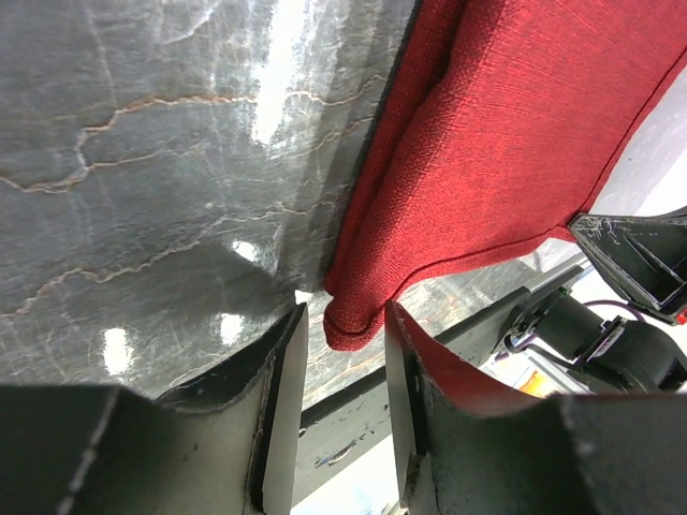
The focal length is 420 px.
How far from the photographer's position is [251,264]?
121 mm

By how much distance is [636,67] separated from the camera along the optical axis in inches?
8.75

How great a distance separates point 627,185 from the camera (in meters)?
0.45

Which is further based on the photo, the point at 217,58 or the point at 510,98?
the point at 510,98

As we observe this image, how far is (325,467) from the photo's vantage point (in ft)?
0.98

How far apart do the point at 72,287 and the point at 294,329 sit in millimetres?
54

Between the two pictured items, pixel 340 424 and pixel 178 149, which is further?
pixel 340 424

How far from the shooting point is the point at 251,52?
0.08 meters

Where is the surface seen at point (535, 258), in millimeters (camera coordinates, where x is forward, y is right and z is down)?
(359, 159, -1)

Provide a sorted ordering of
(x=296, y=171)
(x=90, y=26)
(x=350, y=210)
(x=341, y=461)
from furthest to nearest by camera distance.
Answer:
1. (x=341, y=461)
2. (x=350, y=210)
3. (x=296, y=171)
4. (x=90, y=26)

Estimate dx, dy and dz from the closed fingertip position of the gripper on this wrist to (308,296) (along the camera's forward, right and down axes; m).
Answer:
(0.003, -0.013, -0.005)

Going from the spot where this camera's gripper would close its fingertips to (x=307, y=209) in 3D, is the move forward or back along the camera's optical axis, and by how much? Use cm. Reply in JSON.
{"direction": "back", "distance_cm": 2.7}

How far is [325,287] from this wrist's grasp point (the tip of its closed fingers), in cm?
1.2

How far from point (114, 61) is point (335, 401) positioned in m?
0.22

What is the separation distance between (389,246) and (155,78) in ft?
0.27

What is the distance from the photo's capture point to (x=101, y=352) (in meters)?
0.10

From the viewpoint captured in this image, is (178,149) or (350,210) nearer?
(178,149)

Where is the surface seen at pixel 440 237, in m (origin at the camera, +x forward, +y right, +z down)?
(0.173, 0.037, -0.009)

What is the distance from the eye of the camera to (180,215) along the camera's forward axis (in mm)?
94

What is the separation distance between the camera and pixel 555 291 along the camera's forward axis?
0.48 meters

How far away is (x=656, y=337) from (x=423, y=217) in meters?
0.41

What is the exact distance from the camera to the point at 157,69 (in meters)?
0.07

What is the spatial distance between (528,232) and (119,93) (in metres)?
0.24

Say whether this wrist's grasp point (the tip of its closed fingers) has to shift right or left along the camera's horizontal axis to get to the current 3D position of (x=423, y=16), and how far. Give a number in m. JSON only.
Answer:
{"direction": "right", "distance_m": 0.020}

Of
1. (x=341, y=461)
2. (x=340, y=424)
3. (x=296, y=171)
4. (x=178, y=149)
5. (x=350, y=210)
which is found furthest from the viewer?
(x=341, y=461)

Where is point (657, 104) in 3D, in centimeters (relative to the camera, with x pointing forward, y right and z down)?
(32.2, 23.8, -12.0)

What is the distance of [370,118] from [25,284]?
0.293 ft
